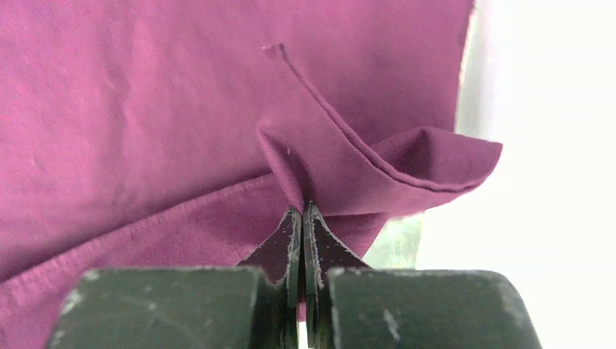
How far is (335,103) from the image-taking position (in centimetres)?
22.2

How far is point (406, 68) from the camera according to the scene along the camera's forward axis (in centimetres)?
23.0

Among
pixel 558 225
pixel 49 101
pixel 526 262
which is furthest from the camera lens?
pixel 526 262

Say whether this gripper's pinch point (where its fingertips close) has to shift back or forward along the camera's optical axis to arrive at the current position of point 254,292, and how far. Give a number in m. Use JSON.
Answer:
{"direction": "back", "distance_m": 0.114}

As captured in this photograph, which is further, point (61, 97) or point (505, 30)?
point (505, 30)

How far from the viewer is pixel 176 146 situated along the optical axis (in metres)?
0.201

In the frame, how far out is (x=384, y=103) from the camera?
23.1 cm

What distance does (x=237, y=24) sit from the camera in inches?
7.67

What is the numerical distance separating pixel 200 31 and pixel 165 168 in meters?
0.088

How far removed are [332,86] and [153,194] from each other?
139 mm

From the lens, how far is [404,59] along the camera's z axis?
0.747 ft

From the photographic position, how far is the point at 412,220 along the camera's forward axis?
0.878ft

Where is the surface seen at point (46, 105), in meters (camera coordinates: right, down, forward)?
(-0.150, -0.040, 0.179)

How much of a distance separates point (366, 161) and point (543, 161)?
151 mm

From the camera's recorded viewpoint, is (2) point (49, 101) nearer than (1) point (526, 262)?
Yes

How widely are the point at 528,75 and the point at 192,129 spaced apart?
0.241m

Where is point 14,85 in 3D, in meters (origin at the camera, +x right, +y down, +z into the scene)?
(-0.163, -0.050, 0.174)

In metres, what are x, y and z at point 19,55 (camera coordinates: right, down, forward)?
(-0.158, -0.066, 0.172)

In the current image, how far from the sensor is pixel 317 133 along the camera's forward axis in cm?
15.5

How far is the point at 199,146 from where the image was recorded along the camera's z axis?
0.204 metres

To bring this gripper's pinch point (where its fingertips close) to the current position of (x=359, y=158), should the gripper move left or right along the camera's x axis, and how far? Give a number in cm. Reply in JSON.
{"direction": "right", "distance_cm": 2.7}

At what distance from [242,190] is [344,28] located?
5.07 inches

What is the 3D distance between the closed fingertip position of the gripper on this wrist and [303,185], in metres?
0.015

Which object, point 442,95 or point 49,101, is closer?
point 49,101

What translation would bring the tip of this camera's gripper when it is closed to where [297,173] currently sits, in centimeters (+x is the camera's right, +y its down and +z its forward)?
(-0.3, -1.8, 0.9)

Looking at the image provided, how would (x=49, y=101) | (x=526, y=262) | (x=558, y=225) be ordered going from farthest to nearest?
(x=526, y=262)
(x=558, y=225)
(x=49, y=101)

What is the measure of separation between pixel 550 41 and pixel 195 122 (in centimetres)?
24.6
